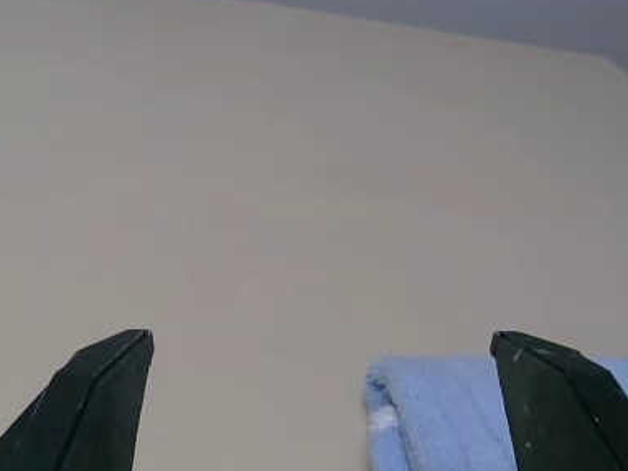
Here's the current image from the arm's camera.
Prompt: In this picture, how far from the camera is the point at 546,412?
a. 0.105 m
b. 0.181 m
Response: a

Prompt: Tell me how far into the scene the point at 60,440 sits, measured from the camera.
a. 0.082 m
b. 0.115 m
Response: a

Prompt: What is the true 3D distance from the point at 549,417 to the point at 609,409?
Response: 0.011 m

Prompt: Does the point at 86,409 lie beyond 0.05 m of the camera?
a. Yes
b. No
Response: a

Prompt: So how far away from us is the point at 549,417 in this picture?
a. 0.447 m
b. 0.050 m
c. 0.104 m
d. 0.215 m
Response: c

